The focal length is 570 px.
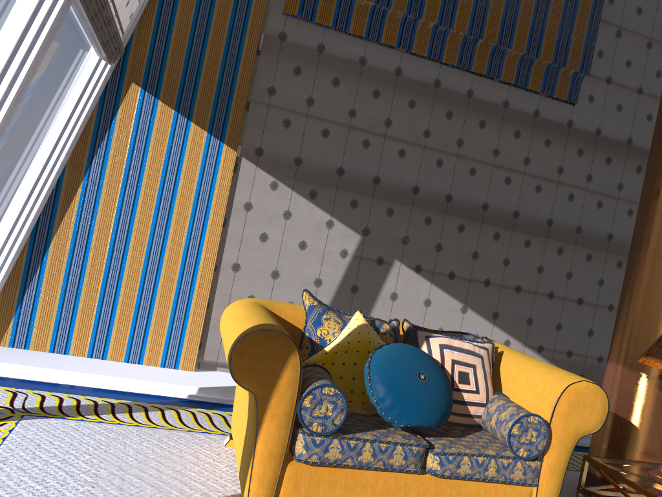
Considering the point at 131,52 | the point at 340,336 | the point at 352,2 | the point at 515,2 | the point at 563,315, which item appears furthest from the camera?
the point at 563,315

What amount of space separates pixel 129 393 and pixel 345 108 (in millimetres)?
2640

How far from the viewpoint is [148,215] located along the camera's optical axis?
4178 millimetres

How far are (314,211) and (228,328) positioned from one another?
1967 millimetres

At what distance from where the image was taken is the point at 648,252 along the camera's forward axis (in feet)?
11.3

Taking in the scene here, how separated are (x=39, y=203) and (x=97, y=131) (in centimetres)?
64

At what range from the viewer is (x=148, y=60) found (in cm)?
412

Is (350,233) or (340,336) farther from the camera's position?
(350,233)

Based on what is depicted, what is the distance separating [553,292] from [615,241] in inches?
31.2

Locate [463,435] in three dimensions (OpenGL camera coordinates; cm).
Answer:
(59, -90, -284)

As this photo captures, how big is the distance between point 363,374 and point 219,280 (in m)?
1.92

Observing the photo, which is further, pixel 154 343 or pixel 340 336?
pixel 154 343

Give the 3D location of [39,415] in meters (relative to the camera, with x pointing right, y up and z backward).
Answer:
(-1.64, -0.87, -3.10)

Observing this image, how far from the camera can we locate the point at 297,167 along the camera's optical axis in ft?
14.7

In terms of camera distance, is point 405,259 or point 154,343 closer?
point 154,343

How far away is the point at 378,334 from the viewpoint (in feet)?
9.97

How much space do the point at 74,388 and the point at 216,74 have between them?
2.40 meters

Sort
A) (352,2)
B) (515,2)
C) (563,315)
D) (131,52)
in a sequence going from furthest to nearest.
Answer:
(563,315)
(515,2)
(352,2)
(131,52)

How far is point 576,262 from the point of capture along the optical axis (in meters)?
5.22

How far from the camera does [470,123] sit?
4858mm

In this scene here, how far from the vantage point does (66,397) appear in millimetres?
3468

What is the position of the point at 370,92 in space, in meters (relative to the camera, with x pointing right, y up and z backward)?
(0.21, 1.30, -4.60)

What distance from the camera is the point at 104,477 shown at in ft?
8.32
